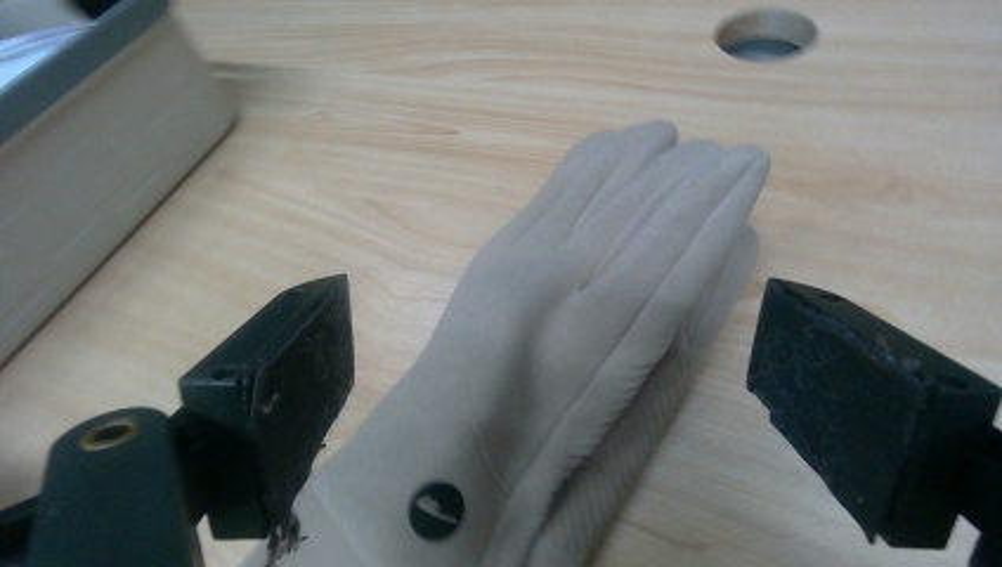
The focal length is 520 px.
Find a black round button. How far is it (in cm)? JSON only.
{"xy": [436, 509], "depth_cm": 13.7}
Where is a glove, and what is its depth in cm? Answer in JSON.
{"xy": [568, 320], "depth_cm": 16.4}
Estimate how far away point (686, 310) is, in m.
0.164
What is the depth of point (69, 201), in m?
0.258
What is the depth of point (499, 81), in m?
0.304
